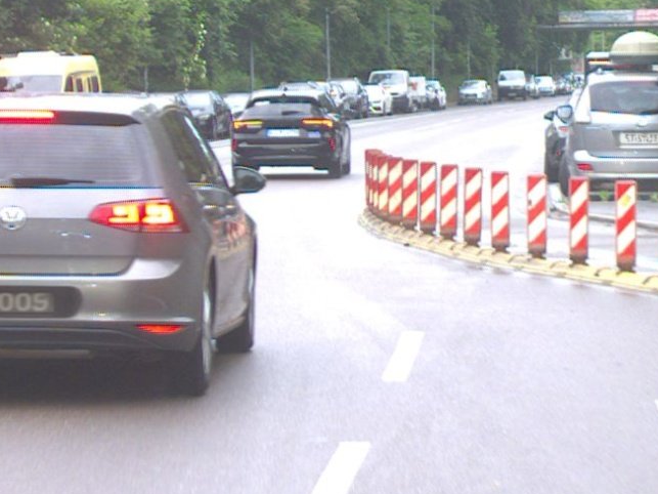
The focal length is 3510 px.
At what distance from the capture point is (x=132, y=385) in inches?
620

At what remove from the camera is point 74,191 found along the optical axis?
15354 millimetres

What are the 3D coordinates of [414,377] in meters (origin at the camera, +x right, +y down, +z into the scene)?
(0.44, 0.67, 18.26)

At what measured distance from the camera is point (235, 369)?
1853 cm

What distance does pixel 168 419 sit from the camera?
633 inches

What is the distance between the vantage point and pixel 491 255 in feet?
94.9

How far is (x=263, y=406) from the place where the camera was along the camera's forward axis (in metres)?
16.7

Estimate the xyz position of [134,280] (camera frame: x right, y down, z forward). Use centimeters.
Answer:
(-85, 14, 1542)

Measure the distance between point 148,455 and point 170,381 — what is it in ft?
3.81

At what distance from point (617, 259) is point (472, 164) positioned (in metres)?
4.13

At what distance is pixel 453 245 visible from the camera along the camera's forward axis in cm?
3035

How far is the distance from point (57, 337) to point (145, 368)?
0.43 meters

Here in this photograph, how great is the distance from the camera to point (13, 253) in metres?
15.4

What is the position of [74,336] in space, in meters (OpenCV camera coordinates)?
(-1.11, 0.39, 15.33)

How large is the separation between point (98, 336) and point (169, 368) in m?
0.38

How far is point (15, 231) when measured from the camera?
15396mm
